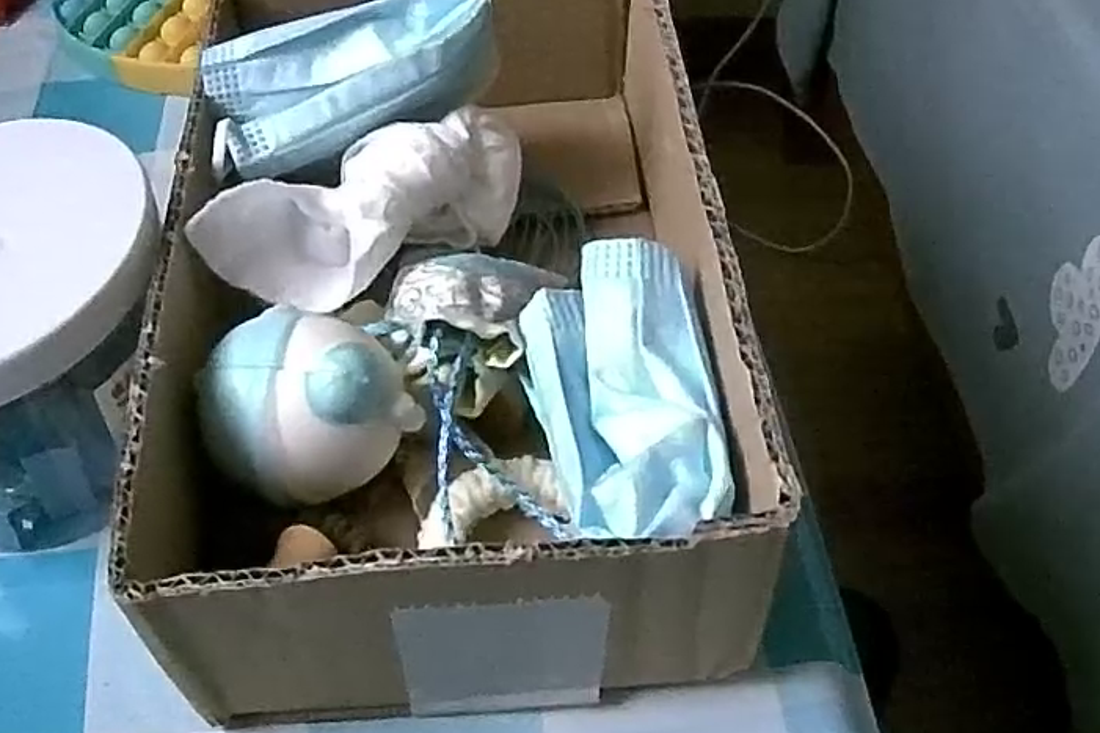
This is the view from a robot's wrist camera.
[request] To keep the white crumpled cloth seen at (x=361, y=198) in view, which half of the photo should you cover, the left or right?
[reply] right
[request] The white crumpled cloth seen at (x=361, y=198) gets reached by a sideways scan starting at the image centre if the scan goes which way, left or right?
[reply] left
[request] Is the round blue-and-white plush farther from the right or left edge of the photo?
[reply] right
[request] Would turning the camera to the left make the round blue-and-white plush drift toward the edge of the frame?
[reply] no
